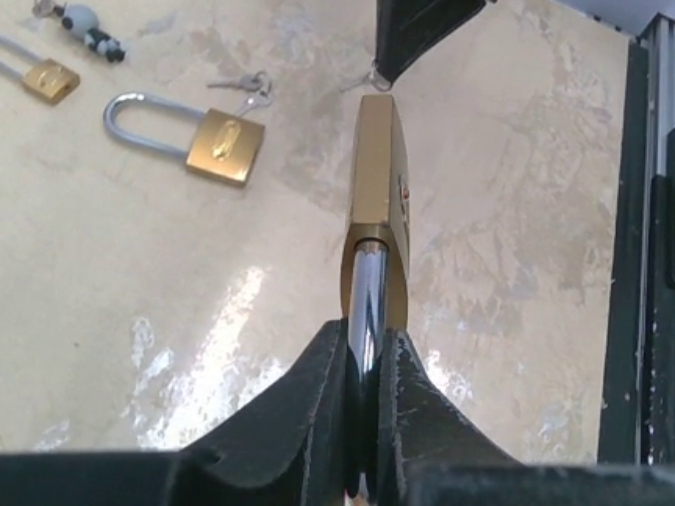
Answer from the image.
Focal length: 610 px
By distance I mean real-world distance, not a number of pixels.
The estimated distance from the spot at 482,359 to the spot at 383,306 is 0.332 meters.
The Euclidean distance from the spot at 219,285 to the spot at 492,236 measures 0.225 meters.
The spot at 367,431 appears at a camera distance of 0.119 meters.
Of the spot at 219,285 and the spot at 492,236, the one with the larger depth is the spot at 492,236.
